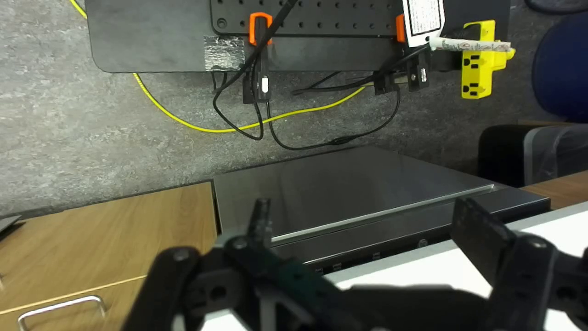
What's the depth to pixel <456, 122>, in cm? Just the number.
149.0
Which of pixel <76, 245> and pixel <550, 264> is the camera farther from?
pixel <76, 245>
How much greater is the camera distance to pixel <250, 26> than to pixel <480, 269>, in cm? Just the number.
29.2
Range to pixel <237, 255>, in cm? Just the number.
11.0
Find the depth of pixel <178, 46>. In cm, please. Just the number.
42.8
